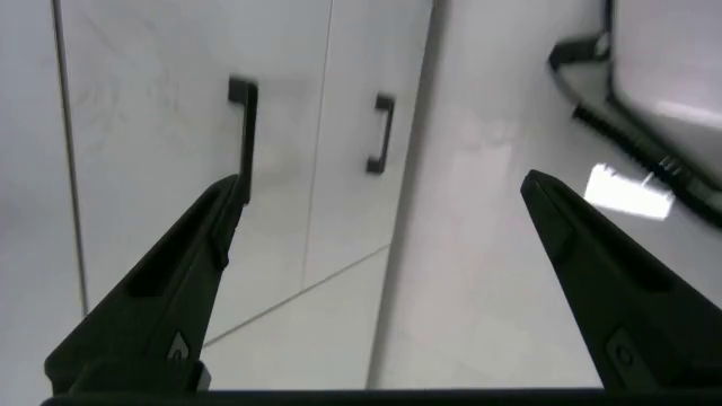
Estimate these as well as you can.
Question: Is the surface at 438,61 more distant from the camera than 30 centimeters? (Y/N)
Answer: Y

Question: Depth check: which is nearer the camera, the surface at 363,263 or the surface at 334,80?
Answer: surface at 334,80

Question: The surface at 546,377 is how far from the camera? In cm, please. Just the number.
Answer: 60.9

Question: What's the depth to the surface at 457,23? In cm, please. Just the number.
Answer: 60.6

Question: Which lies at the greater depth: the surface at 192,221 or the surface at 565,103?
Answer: surface at 565,103

